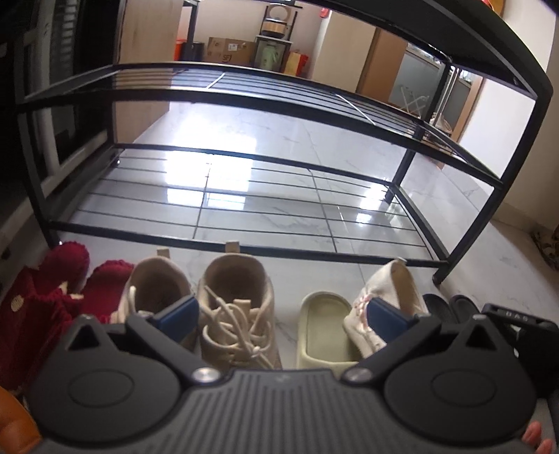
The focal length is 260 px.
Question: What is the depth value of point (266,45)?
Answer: 220 centimetres

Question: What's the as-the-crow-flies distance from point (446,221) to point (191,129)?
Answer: 91 centimetres

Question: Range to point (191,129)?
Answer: 79 centimetres

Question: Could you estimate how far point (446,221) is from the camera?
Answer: 73 centimetres

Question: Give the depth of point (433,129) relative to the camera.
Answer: 50 centimetres

